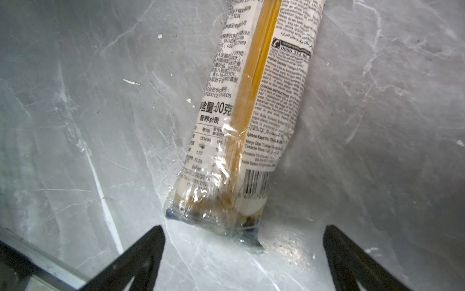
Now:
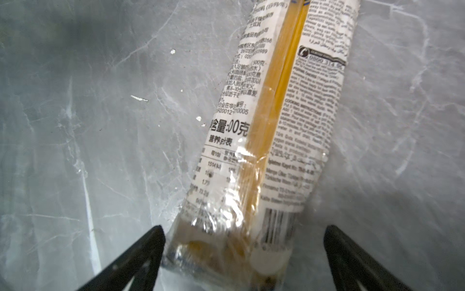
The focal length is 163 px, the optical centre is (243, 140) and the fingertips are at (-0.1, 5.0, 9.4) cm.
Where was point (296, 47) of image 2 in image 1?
[270, 39]
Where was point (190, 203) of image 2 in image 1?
[188, 169]
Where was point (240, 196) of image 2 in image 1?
[226, 161]
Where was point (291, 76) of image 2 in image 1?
[265, 65]
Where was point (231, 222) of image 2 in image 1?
[220, 180]
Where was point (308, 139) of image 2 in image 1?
[278, 116]
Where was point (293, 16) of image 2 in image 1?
[268, 10]
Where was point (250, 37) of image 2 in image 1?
[231, 28]
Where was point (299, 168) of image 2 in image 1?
[271, 139]
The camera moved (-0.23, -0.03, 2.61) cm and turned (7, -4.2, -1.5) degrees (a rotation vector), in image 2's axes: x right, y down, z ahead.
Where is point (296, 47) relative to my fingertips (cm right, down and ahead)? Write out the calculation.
Same point in image 1: (270, 39)
Lens distortion: small, but non-square pixels can throw off triangulation
Depth ≈ 10.3 cm
Right of the camera ≈ 3.4 cm
Down from the camera ≈ -5.5 cm
Offset = (right, down, depth) - fingertips = (3.4, -5.5, 10.3) - (-0.1, 5.0, 9.4) = (3.5, -10.5, 0.9) cm
Between the fingers? no
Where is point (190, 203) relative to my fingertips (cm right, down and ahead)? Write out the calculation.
Same point in image 1: (188, 169)
Lens distortion: small, but non-square pixels can throw off triangulation
Depth ≈ 9.5 cm
Right of the camera ≈ -3.1 cm
Down from the camera ≈ 3.4 cm
Offset = (right, down, depth) - fingertips = (-3.1, 3.4, 9.5) - (-0.1, 5.0, 9.4) = (-3.0, -1.6, 0.1) cm
Between the fingers? maybe
